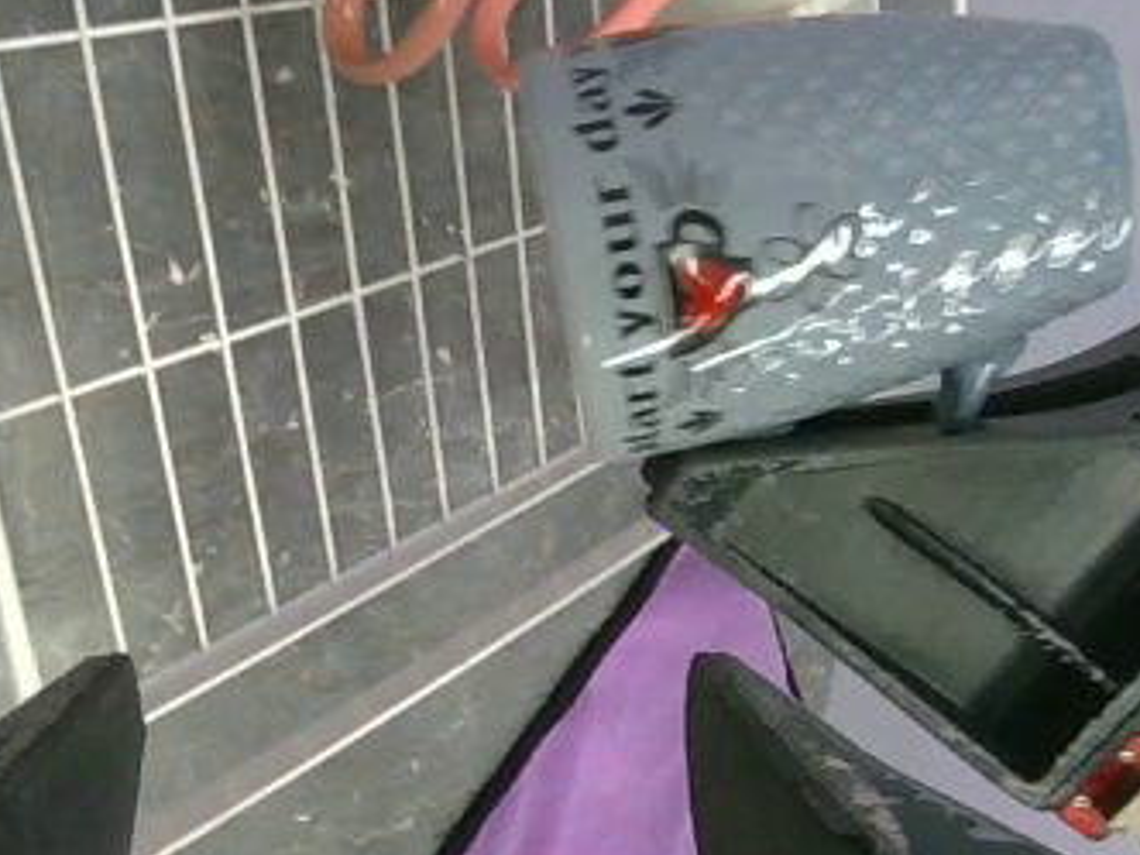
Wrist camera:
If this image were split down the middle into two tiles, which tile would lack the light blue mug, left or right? left
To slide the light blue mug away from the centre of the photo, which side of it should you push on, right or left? left
